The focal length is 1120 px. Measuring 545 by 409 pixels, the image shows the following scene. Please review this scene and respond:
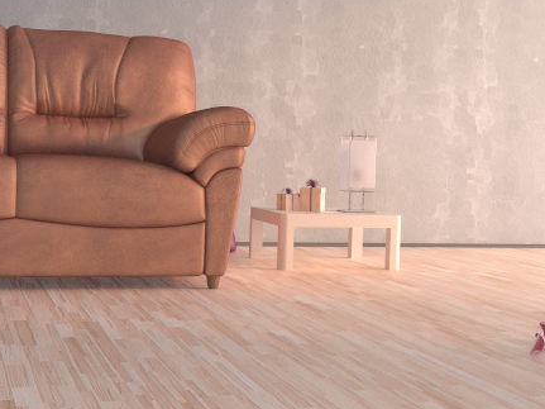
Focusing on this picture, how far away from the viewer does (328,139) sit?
5948 mm

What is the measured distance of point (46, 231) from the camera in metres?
3.86

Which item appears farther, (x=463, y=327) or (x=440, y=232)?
(x=440, y=232)

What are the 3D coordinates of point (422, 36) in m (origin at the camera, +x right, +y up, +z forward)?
(0.82, 0.92, 6.06)

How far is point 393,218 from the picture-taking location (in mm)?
4862

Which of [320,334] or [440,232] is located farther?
[440,232]

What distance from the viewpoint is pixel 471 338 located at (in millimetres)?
3110

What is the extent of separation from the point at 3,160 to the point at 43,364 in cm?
138

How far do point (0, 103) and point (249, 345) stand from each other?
6.50 ft

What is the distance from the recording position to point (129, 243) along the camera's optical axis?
12.9 ft

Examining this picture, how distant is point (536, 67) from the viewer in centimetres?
626

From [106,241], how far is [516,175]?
3.06 metres

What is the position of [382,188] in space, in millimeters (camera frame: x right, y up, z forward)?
(596, 89, 6044)

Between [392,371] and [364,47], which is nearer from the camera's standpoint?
[392,371]

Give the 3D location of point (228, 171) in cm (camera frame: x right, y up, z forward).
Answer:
(-15, 12, 403)

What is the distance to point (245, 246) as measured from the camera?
5.84 m

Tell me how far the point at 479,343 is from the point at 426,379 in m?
0.54

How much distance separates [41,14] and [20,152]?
1319 mm

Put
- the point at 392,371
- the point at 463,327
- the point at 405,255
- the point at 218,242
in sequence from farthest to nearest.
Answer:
the point at 405,255, the point at 218,242, the point at 463,327, the point at 392,371

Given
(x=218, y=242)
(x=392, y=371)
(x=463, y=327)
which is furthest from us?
(x=218, y=242)

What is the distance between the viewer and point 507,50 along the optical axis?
620 centimetres

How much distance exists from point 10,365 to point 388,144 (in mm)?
3709

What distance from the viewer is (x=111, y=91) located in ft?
15.0
